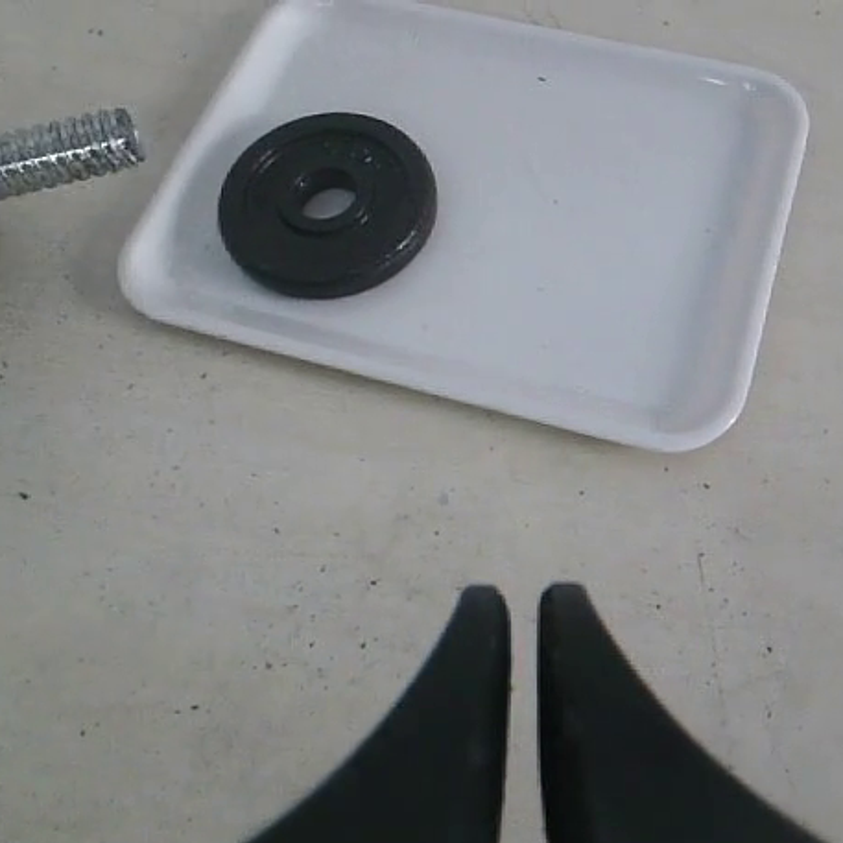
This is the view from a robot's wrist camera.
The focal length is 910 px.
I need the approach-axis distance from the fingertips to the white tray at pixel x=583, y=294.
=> I'd say 261 millimeters.
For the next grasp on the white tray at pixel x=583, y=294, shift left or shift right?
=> My answer: right.
